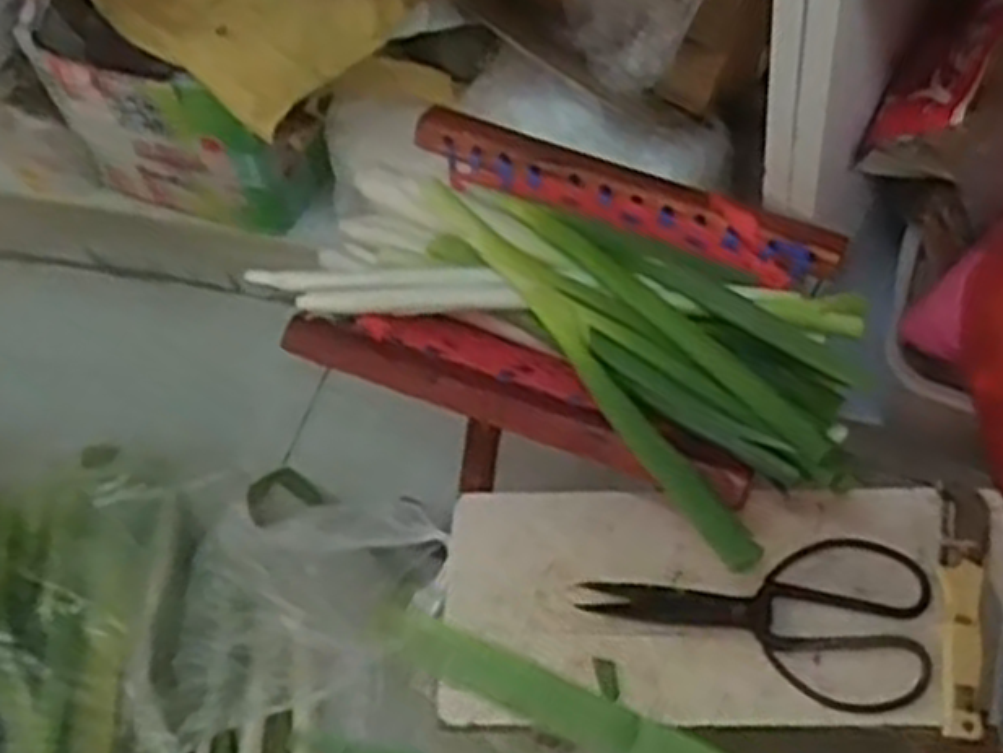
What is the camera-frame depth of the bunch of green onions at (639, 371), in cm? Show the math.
Edges: (360, 190), (843, 477)
Actual size parallel to the image plane ≈ 35.4 cm
Size in the image = √((843 − 360)² + (477 − 190)²) = 562 px
Focal length ≈ 1220 px
Distance from the camera = focal length × actual size ÷ size in the image = 1220 × 35.4 ÷ 562 = 76.8 cm
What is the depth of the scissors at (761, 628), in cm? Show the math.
Edges: (574, 603), (930, 603)
Actual size parallel to the image plane ≈ 21.5 cm
Size in the image = 930 − 574 = 356 px
Distance from the camera = focal length × actual size ÷ size in the image = 1220 × 21.5 ÷ 356 = 73.7 cm
